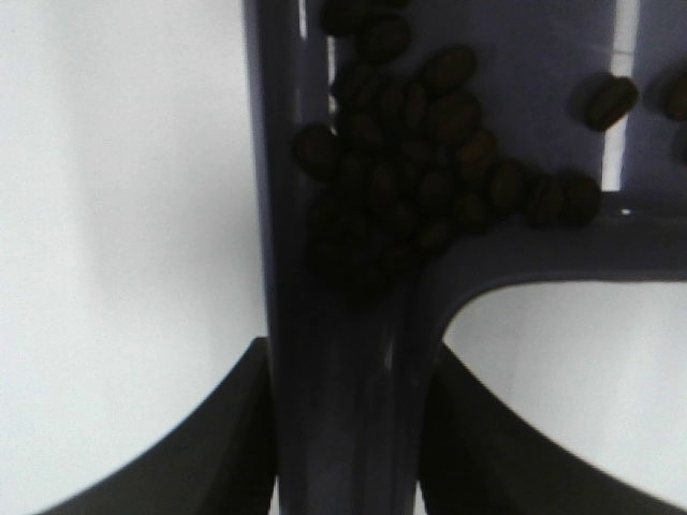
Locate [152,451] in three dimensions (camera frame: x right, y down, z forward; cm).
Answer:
(-2.6, 3.1, 7.5)

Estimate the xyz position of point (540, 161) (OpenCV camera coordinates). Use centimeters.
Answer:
(3.9, -1.4, 10.3)

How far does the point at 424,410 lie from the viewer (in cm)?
10.4

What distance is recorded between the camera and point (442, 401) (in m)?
0.091

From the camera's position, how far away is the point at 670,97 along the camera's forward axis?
0.100 m

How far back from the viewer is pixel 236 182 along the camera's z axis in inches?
5.37

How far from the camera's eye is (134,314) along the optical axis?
0.502 ft

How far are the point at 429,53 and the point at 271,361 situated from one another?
0.066m

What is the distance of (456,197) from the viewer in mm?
103

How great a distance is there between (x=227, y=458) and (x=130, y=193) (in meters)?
0.087

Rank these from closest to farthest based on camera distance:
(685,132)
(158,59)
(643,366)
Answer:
1. (685,132)
2. (158,59)
3. (643,366)

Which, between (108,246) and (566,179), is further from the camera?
(108,246)

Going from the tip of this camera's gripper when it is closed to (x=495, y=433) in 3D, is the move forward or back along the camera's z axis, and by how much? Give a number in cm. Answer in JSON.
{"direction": "back", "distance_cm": 4.2}

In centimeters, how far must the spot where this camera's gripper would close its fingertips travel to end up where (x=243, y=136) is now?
6.2

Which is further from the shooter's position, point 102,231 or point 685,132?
point 102,231

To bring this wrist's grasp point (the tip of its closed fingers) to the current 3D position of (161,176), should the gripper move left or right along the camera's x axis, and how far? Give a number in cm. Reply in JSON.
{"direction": "left", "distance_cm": 4.6}

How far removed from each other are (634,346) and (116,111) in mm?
154

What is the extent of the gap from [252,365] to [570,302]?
0.306 ft

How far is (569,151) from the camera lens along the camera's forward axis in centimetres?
10.3

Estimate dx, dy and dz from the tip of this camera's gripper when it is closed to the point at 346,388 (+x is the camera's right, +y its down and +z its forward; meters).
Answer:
(0.001, 0.002, -0.004)

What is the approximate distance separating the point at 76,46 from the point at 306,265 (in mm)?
76

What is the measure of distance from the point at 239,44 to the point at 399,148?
0.050 metres

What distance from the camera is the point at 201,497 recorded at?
0.063 meters

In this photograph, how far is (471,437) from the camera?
0.078 metres

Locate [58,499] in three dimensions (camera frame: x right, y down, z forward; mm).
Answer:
(-96, 90, 181)

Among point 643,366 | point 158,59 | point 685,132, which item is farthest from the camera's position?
point 643,366

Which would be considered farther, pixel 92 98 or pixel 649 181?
pixel 92 98
